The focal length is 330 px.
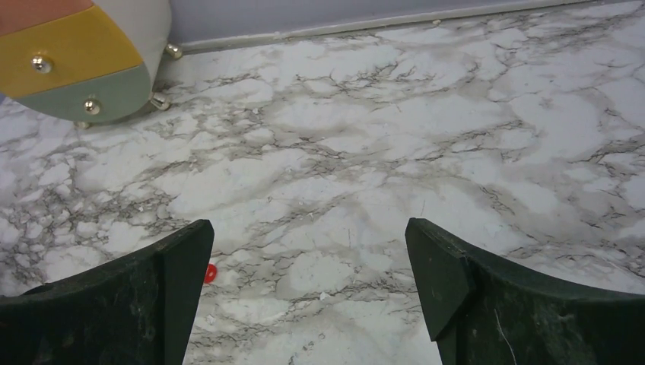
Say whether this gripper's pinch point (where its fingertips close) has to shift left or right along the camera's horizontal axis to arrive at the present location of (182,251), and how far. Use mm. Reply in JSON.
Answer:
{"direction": "left", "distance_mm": 43}

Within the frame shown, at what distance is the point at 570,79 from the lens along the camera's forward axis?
380 mm

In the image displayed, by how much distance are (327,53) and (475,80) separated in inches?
8.54

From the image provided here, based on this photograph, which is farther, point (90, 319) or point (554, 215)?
point (554, 215)

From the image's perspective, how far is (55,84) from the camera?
449 millimetres

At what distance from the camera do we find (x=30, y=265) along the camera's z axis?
43.7cm

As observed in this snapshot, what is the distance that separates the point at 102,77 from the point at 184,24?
19.5cm

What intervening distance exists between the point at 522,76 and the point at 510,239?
0.214m

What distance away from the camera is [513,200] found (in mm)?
328

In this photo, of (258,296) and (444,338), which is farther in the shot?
(258,296)

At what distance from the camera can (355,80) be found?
1.507 feet

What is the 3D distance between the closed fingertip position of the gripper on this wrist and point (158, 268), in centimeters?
6.6

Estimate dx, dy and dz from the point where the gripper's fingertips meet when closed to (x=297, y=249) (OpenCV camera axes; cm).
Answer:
(-2.3, 5.1, 20.9)

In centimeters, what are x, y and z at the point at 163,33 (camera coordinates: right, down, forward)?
(-25.6, -24.1, 51.9)

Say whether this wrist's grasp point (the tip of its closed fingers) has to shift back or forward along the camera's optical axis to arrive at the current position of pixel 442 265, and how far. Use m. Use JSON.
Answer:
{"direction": "back", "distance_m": 0.039}

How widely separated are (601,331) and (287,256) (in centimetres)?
32.2

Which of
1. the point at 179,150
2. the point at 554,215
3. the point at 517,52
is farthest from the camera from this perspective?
the point at 179,150

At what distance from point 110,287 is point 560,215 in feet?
1.183

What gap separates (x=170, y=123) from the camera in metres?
0.509

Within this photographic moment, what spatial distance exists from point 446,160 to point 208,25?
0.472 meters

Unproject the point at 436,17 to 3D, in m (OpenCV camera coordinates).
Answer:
(0.166, -0.247, 0.485)

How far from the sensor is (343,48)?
49.9cm

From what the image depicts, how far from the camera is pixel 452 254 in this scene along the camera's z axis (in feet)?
0.332

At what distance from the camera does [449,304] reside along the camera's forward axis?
0.340ft

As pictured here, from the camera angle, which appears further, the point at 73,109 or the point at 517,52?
the point at 73,109

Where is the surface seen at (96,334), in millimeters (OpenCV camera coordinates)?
(-51, 33, 73)

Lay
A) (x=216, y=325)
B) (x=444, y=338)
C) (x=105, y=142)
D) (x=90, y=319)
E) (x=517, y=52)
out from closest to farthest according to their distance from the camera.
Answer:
(x=90, y=319)
(x=444, y=338)
(x=216, y=325)
(x=517, y=52)
(x=105, y=142)
